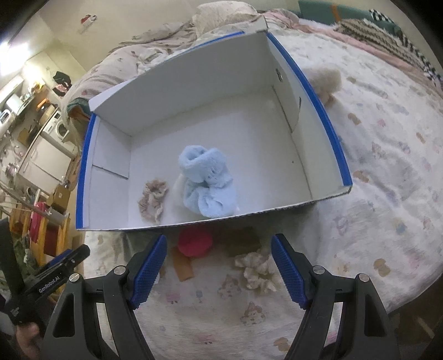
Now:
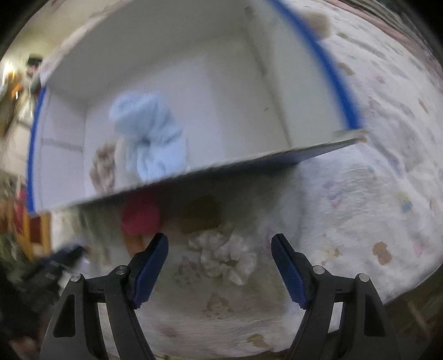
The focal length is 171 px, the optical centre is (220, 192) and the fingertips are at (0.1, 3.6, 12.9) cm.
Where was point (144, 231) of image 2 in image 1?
[196, 255]
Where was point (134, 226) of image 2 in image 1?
[187, 250]
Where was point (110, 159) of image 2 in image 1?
[161, 192]
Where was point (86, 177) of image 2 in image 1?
[131, 204]
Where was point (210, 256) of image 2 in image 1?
[252, 272]
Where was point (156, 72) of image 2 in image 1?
[202, 121]
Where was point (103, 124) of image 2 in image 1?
[150, 158]
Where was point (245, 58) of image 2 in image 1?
[276, 115]
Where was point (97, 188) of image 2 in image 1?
[143, 214]
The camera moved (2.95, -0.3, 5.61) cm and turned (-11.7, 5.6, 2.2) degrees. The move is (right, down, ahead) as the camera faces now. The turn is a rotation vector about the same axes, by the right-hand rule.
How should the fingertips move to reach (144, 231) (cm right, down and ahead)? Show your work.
Match in image 1: (196, 255)
Lens distortion: too large to triangulate
Depth ≈ 15.0 cm
Right of the camera ≈ -7.3 cm
Down from the camera ≈ 3.8 cm
From the fingertips = (right, down, depth) - fingertips = (-7.3, 3.8, 15.0) - (0.1, 3.6, 12.9) = (-7.4, 0.2, 2.1) cm
Between the fingers? no
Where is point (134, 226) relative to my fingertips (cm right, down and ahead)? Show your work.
Match in image 1: (187, 250)
Lens distortion: too large to triangulate
Depth ≈ 15.0 cm
Right of the camera ≈ -8.4 cm
Down from the camera ≈ 3.3 cm
From the fingertips = (right, down, depth) - fingertips = (-8.4, 3.3, 15.0) - (0.1, 3.6, 12.9) = (-8.5, -0.3, 2.1) cm
Between the fingers? no
